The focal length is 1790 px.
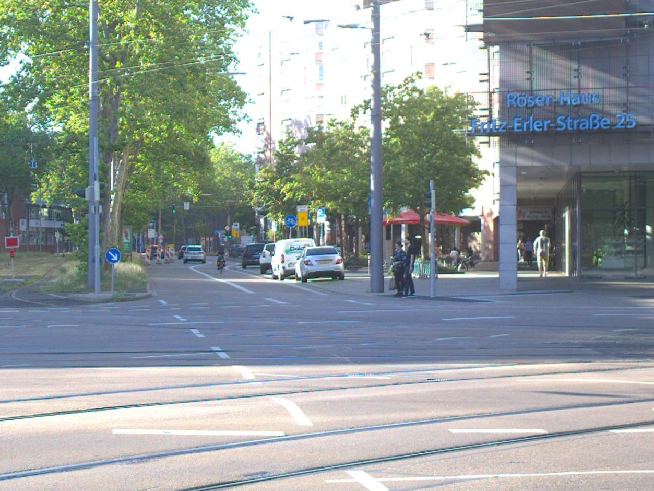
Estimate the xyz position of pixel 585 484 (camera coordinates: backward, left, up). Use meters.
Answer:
(-11.53, -1.66, -1.52)

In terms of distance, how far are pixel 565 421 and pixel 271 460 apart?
3.81 meters

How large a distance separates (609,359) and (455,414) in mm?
8559

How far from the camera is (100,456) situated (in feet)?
43.4

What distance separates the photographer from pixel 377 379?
817 inches

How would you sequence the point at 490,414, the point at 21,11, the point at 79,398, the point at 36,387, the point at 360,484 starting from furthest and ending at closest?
the point at 21,11 > the point at 36,387 > the point at 79,398 > the point at 490,414 > the point at 360,484

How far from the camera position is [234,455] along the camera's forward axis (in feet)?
44.3

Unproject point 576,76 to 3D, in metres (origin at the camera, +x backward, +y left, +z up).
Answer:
(-55.72, -7.72, 5.19)

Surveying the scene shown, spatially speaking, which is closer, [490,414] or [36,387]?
[490,414]

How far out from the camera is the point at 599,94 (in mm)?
55441

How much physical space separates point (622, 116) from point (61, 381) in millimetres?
37002

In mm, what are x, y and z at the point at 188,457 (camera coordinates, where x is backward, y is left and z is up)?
(-13049, 1016, -1543)

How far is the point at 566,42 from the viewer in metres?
54.6

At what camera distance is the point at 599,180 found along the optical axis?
2389 inches

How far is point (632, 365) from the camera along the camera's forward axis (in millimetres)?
23531

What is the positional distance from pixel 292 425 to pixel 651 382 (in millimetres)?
6122

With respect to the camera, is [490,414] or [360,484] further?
[490,414]

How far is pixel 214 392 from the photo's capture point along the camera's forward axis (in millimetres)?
19313

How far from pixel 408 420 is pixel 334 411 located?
0.76m

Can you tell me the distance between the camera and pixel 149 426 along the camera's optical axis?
592 inches

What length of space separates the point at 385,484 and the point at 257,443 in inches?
107

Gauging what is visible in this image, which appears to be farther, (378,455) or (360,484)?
(378,455)

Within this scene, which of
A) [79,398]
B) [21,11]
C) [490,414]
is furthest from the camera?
[21,11]
